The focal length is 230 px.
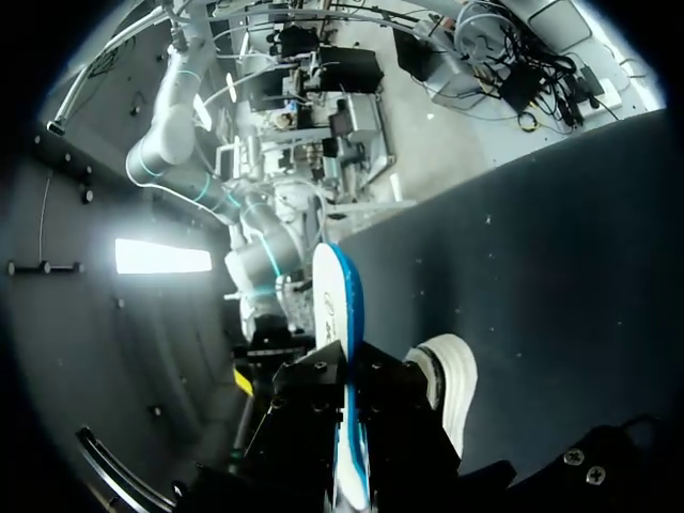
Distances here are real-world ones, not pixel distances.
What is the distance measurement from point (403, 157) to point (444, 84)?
0.978 metres

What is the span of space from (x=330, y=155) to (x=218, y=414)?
4342mm

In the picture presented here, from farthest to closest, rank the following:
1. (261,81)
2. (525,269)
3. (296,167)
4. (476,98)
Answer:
(296,167)
(261,81)
(476,98)
(525,269)

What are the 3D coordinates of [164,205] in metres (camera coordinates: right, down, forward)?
(-2.656, -0.820, 2.373)

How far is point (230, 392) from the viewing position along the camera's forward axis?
3.491m

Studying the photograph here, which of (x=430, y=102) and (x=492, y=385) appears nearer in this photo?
(x=492, y=385)

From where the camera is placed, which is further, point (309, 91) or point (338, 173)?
point (338, 173)

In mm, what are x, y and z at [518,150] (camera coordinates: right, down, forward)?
(634, -419, 585)

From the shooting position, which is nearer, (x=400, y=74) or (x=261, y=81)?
(x=400, y=74)

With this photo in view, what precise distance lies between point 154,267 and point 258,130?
151.0cm

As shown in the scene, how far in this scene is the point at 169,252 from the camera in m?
1.712

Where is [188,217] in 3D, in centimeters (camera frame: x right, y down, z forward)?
(-275.2, -77.8, 313.0)

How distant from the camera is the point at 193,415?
2135mm

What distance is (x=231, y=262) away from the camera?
0.433 meters

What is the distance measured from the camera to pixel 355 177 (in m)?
2.557

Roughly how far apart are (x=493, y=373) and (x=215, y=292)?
512.0 centimetres

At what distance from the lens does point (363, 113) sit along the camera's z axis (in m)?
1.608

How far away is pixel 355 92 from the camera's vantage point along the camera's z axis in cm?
164.0

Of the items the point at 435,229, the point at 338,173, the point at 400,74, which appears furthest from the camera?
the point at 338,173

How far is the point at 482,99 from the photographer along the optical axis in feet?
2.073

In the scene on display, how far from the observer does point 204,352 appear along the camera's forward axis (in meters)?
3.159

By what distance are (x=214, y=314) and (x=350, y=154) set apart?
154.89 inches

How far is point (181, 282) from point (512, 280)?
3.984 metres
